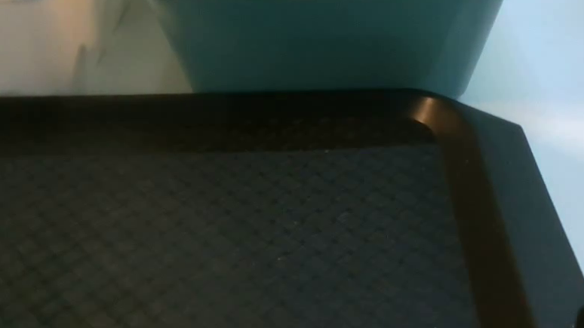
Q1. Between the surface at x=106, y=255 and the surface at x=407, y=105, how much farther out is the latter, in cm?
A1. 6.6 cm

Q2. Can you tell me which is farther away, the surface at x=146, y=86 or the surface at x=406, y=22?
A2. the surface at x=146, y=86

